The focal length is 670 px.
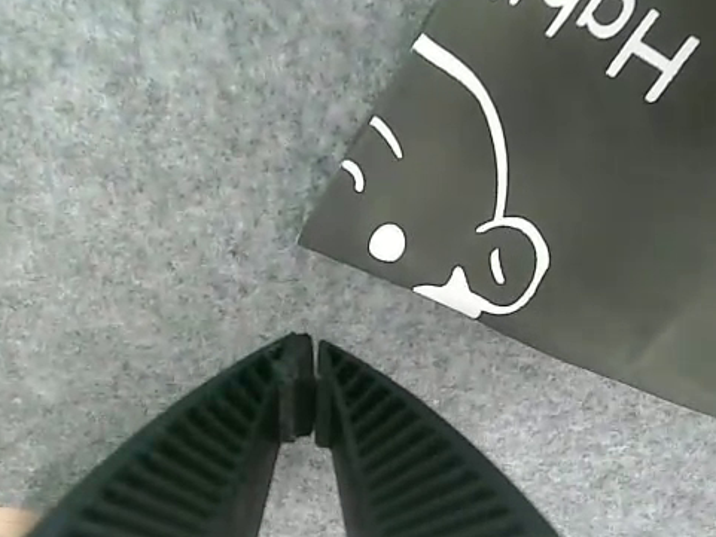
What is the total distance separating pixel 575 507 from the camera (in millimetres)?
252

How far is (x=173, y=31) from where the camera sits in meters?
0.180

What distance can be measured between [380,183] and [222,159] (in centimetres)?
4.8

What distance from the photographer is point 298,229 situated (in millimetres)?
204

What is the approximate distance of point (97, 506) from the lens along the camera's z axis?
0.275 ft

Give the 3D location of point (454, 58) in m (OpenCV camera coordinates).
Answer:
(0.024, -0.053, 0.167)

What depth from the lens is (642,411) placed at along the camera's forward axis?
0.778 ft

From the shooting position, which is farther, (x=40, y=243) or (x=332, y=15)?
(x=40, y=243)

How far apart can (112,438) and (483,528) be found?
0.176 meters

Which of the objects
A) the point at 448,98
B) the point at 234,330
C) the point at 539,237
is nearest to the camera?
the point at 448,98

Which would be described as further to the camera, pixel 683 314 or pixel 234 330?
pixel 234 330

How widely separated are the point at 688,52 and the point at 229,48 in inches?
4.80

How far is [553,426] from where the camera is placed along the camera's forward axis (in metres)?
0.237

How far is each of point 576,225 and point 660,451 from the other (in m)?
0.105

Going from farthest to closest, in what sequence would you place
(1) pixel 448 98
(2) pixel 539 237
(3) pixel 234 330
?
(3) pixel 234 330 → (2) pixel 539 237 → (1) pixel 448 98

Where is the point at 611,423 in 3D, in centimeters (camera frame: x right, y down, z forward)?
(8.9, 5.4, 23.8)

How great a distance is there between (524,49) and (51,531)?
0.147 metres

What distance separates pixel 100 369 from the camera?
21.7 cm

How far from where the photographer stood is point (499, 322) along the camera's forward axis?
200 millimetres

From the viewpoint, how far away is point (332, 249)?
0.193 m

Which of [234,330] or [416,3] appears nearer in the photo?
[416,3]

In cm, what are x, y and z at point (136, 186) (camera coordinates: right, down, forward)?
(-6.5, -2.4, 19.6)

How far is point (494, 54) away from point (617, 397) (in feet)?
0.430
